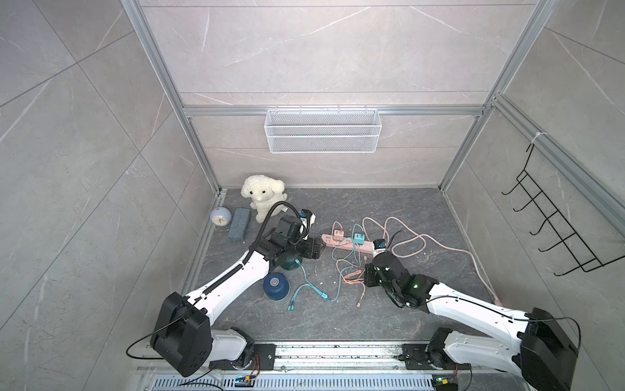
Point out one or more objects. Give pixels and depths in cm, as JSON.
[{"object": "teal charging cable", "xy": [324, 296], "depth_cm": 86.8}, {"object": "blue meat grinder", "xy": [276, 286], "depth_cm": 78.7}, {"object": "green meat grinder", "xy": [288, 263], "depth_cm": 84.6}, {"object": "pink charger plug", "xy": [338, 235], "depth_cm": 96.8}, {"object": "grey blue sponge block", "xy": [240, 220], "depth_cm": 106.4}, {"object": "small globe ball", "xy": [221, 216], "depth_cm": 102.8}]
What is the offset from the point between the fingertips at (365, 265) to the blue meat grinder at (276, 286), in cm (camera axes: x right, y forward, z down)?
-30.7, -5.8, 5.6
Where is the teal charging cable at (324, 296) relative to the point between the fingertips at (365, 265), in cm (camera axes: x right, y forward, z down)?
-14.5, 2.4, 11.7
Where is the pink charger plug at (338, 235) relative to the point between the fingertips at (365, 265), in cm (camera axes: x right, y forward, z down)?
-8.4, 12.4, -9.3
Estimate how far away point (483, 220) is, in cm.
100.0
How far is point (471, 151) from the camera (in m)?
1.065
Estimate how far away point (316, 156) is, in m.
1.124
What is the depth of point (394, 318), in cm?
83.2
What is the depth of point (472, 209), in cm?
109.5
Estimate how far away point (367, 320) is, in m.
0.827
